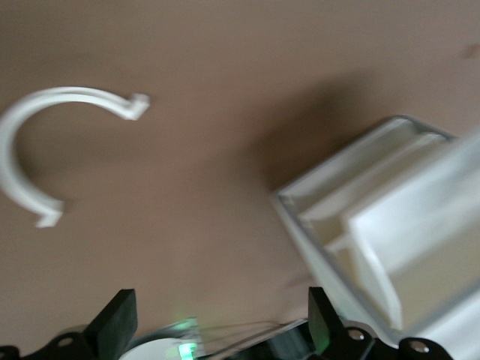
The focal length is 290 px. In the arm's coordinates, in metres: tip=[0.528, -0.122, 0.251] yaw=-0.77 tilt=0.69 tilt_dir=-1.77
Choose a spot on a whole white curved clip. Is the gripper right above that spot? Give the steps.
Whole white curved clip: pixel (17, 187)
Going straight down, the gripper lands at: (145, 119)
Gap right in the image ≈ -0.151 m
Gap up in the image ≈ -0.043 m
Image right, in the arm's axes = (cos(yaw), sin(yaw)) = (cos(-0.77), sin(-0.77)) = (0.718, -0.696)
Image up, in the arm's axes = (-sin(yaw), cos(yaw)) = (0.696, 0.718)
Move = gap right · image right + gap up · image up = -0.151 · (0.718, -0.696) + (-0.043) · (0.696, 0.718) = (-0.138, 0.074) m
Target = tip + move = (0.528, -0.122) + (-0.138, 0.074) = (0.390, -0.048) m
Length of the move = √((-0.138)² + 0.074²) = 0.157 m
Lined up (within 0.02 m)? 0.157 ≥ 0.02, so no
